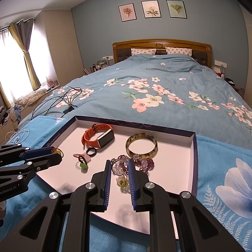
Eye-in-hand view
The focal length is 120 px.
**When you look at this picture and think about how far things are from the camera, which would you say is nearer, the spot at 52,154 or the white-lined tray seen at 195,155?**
The spot at 52,154

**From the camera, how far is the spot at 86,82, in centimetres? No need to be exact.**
Approx. 107 centimetres

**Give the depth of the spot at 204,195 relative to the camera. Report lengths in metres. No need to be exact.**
Approx. 0.13 metres

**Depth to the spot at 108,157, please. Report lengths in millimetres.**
Approx. 218 millimetres

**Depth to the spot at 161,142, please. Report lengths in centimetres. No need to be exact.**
Approx. 23 centimetres

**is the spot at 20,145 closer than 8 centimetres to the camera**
No

